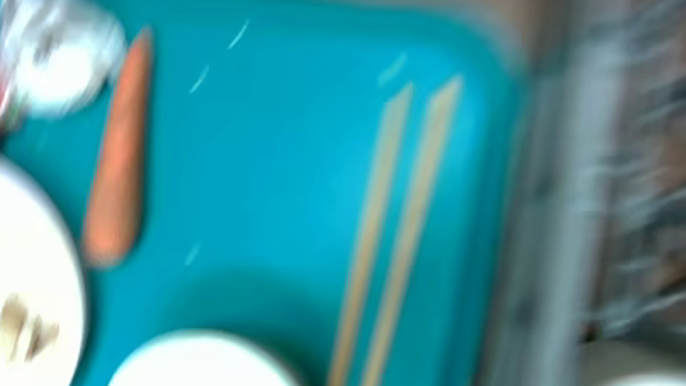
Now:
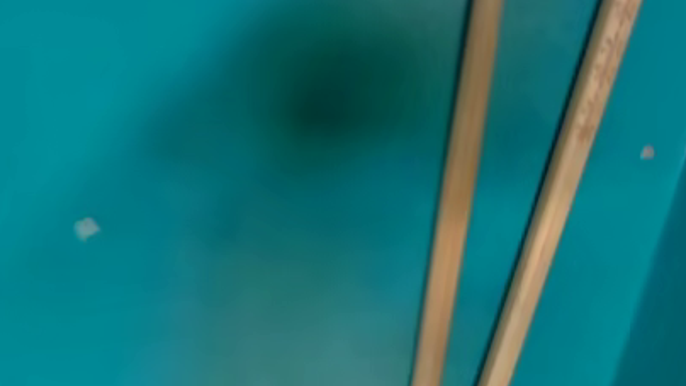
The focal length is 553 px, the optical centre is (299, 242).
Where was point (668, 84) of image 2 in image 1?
[455, 201]
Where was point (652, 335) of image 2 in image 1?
[457, 320]
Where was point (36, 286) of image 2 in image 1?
[163, 283]
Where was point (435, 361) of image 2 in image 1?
[354, 332]
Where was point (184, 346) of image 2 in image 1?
[231, 318]
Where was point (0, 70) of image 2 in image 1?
[165, 181]
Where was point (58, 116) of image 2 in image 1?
[187, 202]
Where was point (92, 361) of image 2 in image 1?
[184, 325]
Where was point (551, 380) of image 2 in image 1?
[413, 347]
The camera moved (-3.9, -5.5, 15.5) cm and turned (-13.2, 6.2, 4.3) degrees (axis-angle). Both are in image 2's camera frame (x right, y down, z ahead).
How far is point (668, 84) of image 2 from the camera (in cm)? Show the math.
In image 1: (455, 201)
Lens distortion: small
With the camera's turn undone = (455, 201) rotated by (13.2, -6.2, -4.3) degrees = (389, 61)
Disparity in x = 389 - 668 = -279 px
Pixels from centre = 389 - 299 = 90 px
Depth = (focal length * move right - pixels from centre * move ahead) / disparity = (553 * (-3.9) - 90 * 15.5) / (-279) = (-2156.7 - 1395) / (-279) = -3551.7 / (-279) = 12.7 cm
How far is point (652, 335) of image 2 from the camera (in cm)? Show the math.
In image 1: (457, 320)
Lens distortion: small
With the camera's turn undone = (457, 320) rotated by (13.2, -6.2, -4.3) degrees = (394, 182)
Disparity in x = 394 - 652 = -258 px
Pixels from centre = 394 - 299 = 95 px
Depth = (focal length * move right - pixels from centre * move ahead) / disparity = (553 * (-3.9) - 95 * 15.5) / (-258) = (-2156.7 - 1472.5) / (-258) = -3629.2 / (-258) = 14.1 cm
